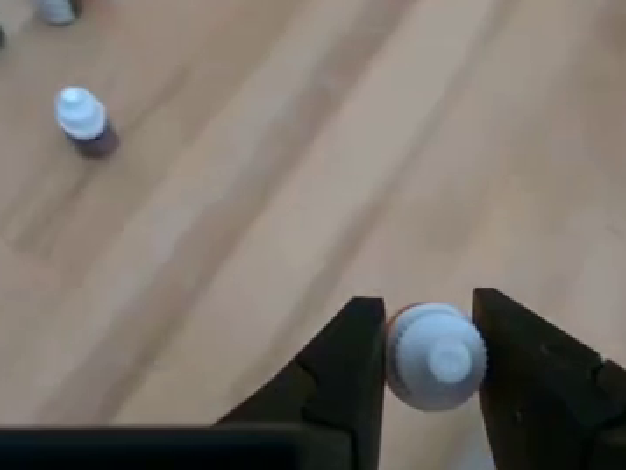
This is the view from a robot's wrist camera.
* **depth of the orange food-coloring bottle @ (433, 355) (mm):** 86
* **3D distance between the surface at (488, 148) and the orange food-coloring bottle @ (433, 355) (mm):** 239
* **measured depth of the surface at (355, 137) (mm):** 289
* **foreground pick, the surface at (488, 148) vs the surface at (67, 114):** surface at (67, 114)
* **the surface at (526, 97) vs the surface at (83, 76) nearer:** surface at (83, 76)
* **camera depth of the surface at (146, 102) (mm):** 273
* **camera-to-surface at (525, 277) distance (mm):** 292
